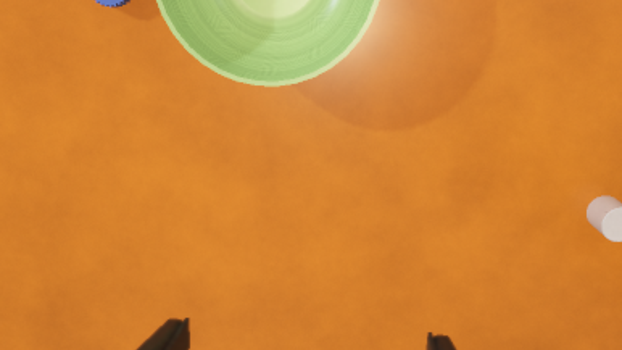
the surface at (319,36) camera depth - 15 inches
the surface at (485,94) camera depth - 15 inches
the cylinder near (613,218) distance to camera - 15 inches
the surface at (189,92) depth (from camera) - 16 inches
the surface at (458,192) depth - 16 inches
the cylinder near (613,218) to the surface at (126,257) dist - 14 inches
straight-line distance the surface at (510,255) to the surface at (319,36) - 8 inches
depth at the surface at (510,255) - 16 inches
